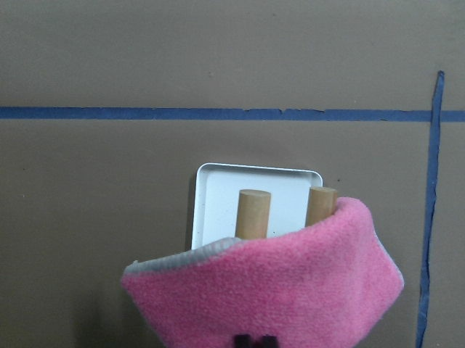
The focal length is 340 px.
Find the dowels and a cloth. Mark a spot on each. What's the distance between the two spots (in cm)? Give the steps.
Dowels: at (253, 214), depth ≈ 15.2 cm
Cloth: at (269, 290), depth ≈ 15.4 cm
Difference in the image plane ≈ 3.5 cm
Depth difference = 15.4 - 15.2 = 0.2 cm
Straight-line distance = √(difference in the image plane² + depth difference²) = √(3.5² + 0.2²) = 3.5 cm
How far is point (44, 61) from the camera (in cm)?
27.6
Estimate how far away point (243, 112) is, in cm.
28.6
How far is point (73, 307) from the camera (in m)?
0.30
